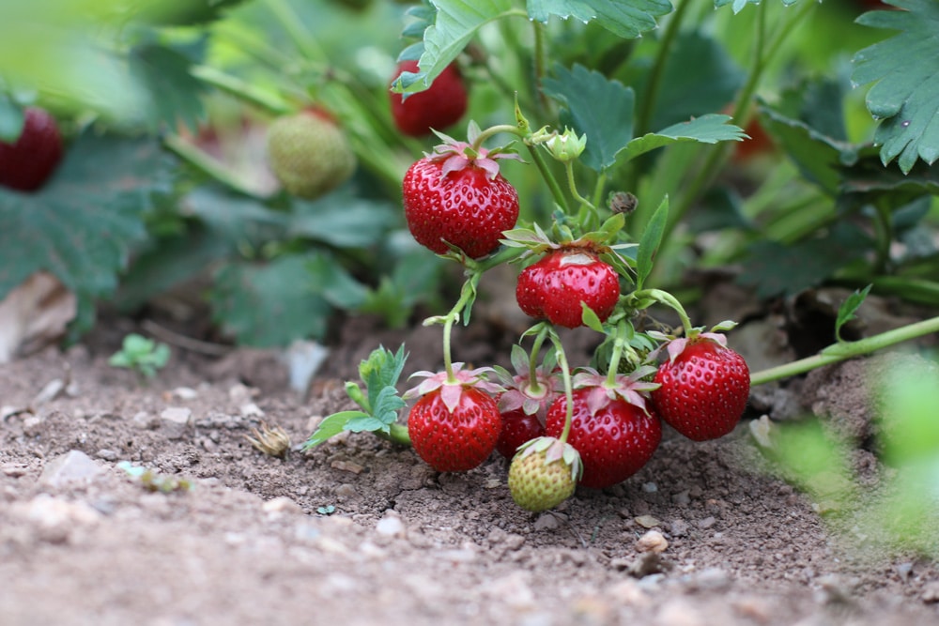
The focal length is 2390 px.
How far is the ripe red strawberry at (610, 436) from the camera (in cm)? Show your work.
Opposite edges: (545, 434), (661, 434)
True size ≈ 2.9 cm
Size in the image = 661 - 545 = 116 px
Distance = focal length * true size / size in the image = 2390 * 2.9 / 116 = 59.8 cm
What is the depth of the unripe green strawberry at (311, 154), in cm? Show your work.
Opposite edges: (267, 155), (355, 155)
True size ≈ 2.7 cm
Size in the image = 355 - 267 = 88 px
Distance = focal length * true size / size in the image = 2390 * 2.7 / 88 = 73.3 cm
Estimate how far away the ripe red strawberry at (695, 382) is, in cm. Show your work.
Opposite edges: (700, 336), (700, 441)
True size ≈ 2.6 cm
Size in the image = 441 - 336 = 105 px
Distance = focal length * true size / size in the image = 2390 * 2.6 / 105 = 59.2 cm
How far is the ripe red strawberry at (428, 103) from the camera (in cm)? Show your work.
Opposite edges: (389, 99), (468, 99)
True size ≈ 2.3 cm
Size in the image = 468 - 389 = 79 px
Distance = focal length * true size / size in the image = 2390 * 2.3 / 79 = 69.6 cm
